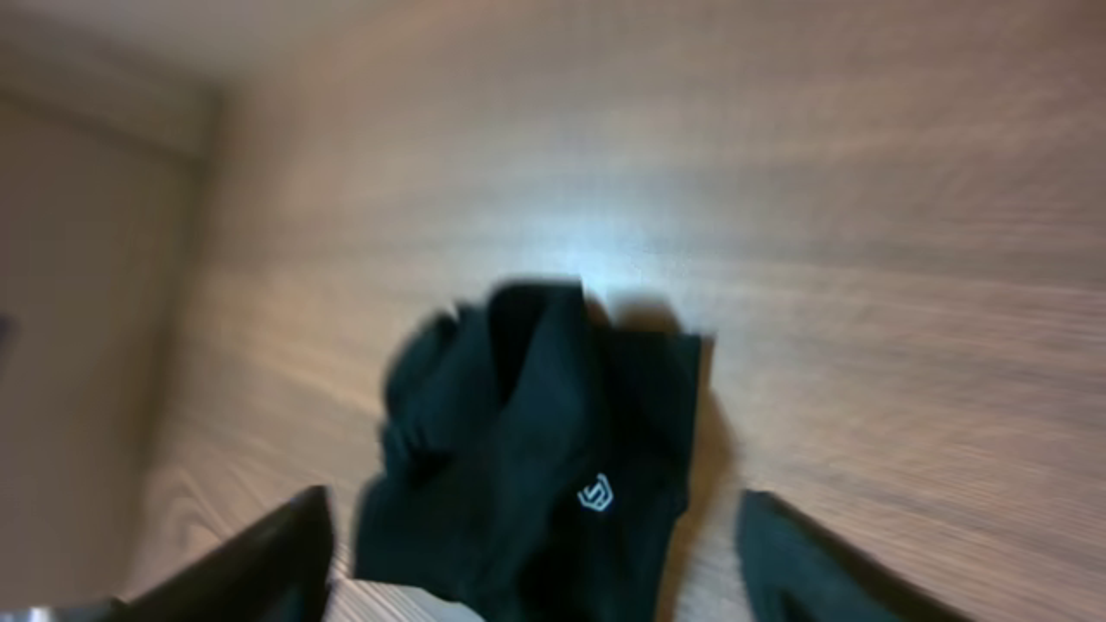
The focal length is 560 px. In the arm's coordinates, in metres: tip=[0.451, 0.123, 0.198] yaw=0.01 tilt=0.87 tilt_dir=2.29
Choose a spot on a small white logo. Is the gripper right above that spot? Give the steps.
Small white logo: pixel (597, 495)
Where the gripper would land: (823, 454)
Gap right in the picture ≈ -0.089 m
Gap up in the picture ≈ -0.019 m
Picture right, in the arm's axes = (cos(yaw), sin(yaw)) = (cos(0.01), sin(0.01)) = (1.000, 0.010)
Picture up, in the arm's axes = (-sin(yaw), cos(yaw)) = (-0.010, 1.000)
Move = gap right × picture right + gap up × picture up = -0.089 × (1.000, 0.010) + (-0.019) × (-0.010, 1.000) = (-0.089, -0.020) m
Target = tip + move = (0.451, 0.123) + (-0.089, -0.020) = (0.362, 0.103) m
Length of the move = √((-0.089)² + (-0.020)²) = 0.091 m
Lined up (within 0.02 m)? 0.091 ≥ 0.02, so no
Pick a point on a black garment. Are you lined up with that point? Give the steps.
Black garment: pixel (540, 399)
Where the gripper would land: (823, 454)
Gap right in the picture ≈ -0.117 m
Gap up in the picture ≈ 0.025 m
Picture right, in the arm's axes = (cos(yaw), sin(yaw)) = (cos(0.01), sin(0.01)) = (1.000, 0.010)
Picture up, in the arm's axes = (-sin(yaw), cos(yaw)) = (-0.010, 1.000)
Move = gap right × picture right + gap up × picture up = -0.117 × (1.000, 0.010) + 0.025 × (-0.010, 1.000) = (-0.117, 0.024) m
Target = tip + move = (0.451, 0.123) + (-0.117, 0.024) = (0.334, 0.147) m
Length of the move = √((-0.117)² + 0.024²) = 0.119 m
Lined up (within 0.02 m)? 0.119 ≥ 0.02, so no
